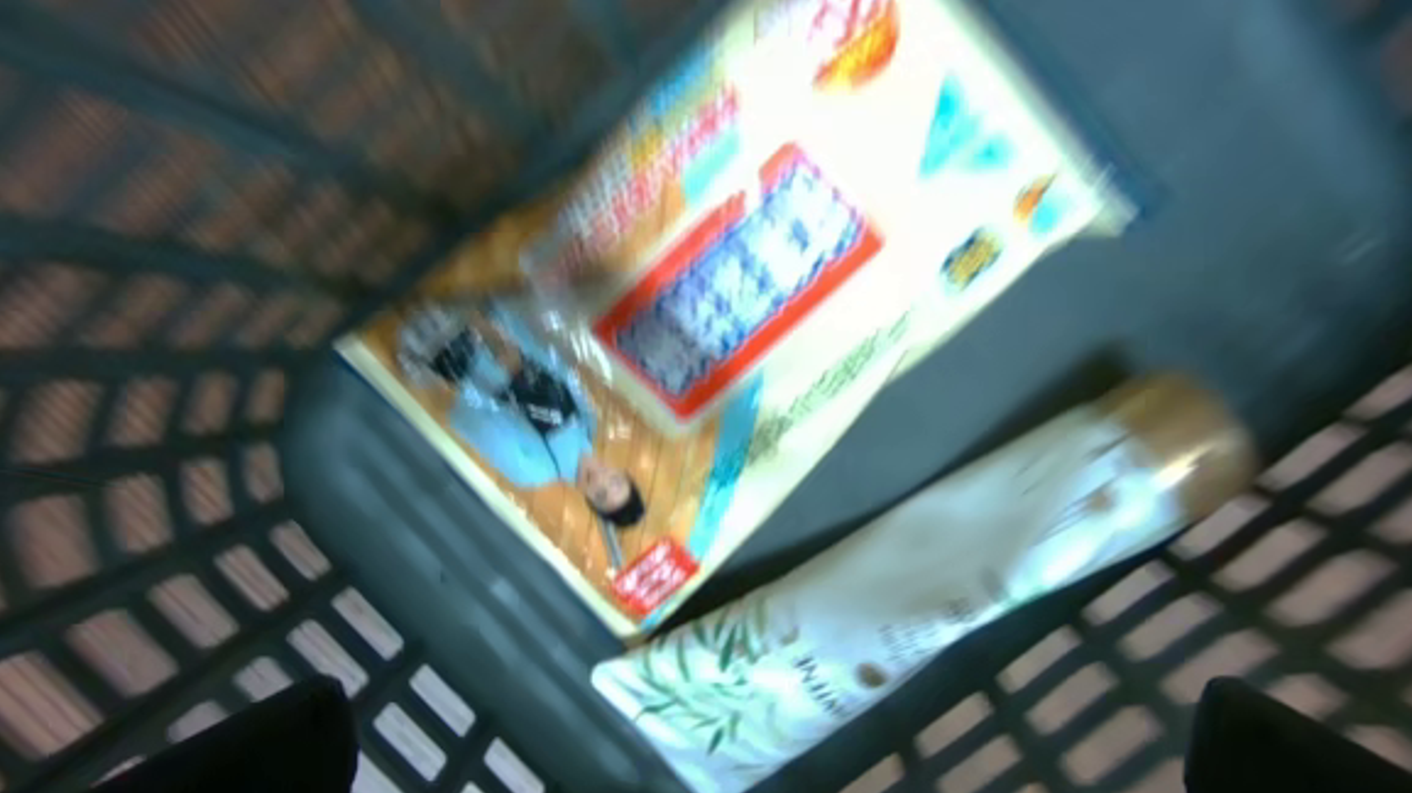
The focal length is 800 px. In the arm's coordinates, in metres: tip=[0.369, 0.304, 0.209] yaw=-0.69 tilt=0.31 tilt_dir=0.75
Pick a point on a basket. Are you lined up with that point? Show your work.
Basket: pixel (245, 155)
Going straight down, the gripper lands at: (732, 473)
Gap right in the image ≈ -0.098 m
Gap up in the image ≈ 0.080 m
Image right, in the arm's axes = (cos(yaw), sin(yaw)) = (cos(-0.69), sin(-0.69)) = (0.771, -0.637)
Image up, in the arm's axes = (-sin(yaw), cos(yaw)) = (0.637, 0.771)
Move = gap right × image right + gap up × image up = -0.098 × (0.771, -0.637) + 0.080 × (0.637, 0.771) = (-0.025, 0.124) m
Target = tip + move = (0.369, 0.304) + (-0.025, 0.124) = (0.344, 0.428) m
Length of the move = √((-0.025)² + 0.124²) = 0.126 m
Lined up (within 0.02 m)? 0.126 ≥ 0.02, so no
